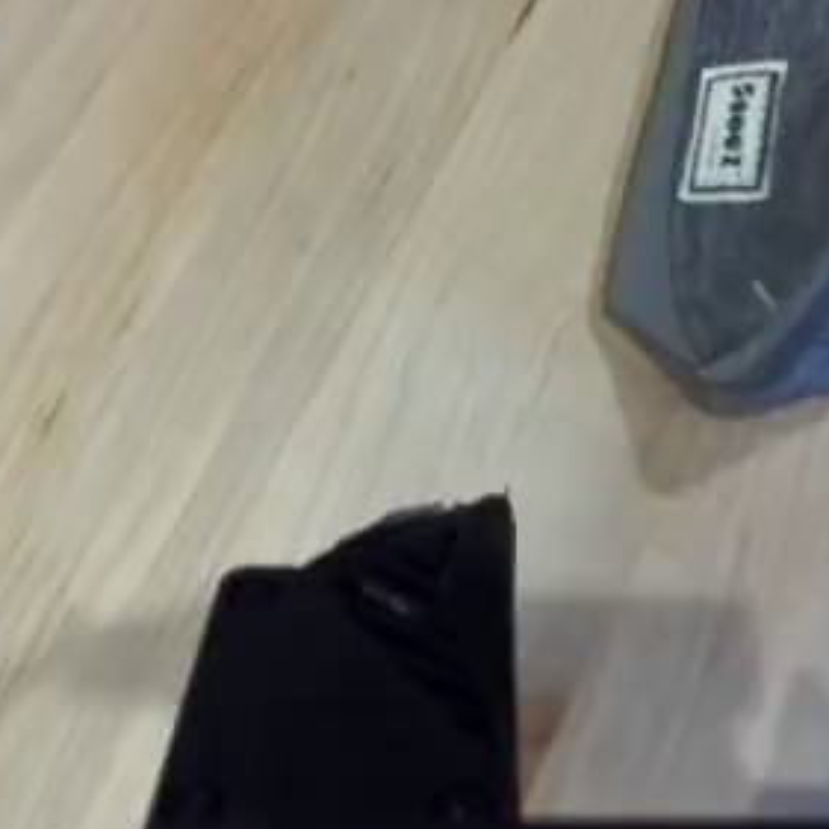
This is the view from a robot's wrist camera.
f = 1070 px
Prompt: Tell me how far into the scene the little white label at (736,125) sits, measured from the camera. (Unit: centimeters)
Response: Approximately 24.6 cm

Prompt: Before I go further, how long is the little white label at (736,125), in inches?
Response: Approximately 1.3 in

